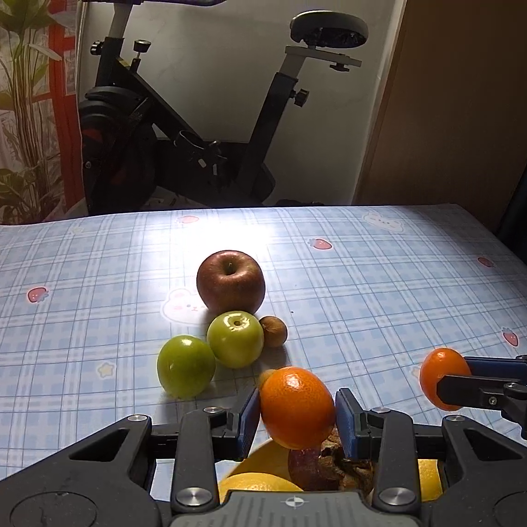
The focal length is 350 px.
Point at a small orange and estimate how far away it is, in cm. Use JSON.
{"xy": [298, 414], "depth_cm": 14.0}
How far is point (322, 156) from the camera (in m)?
1.23
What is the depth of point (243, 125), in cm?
118.4
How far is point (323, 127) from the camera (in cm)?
114.6
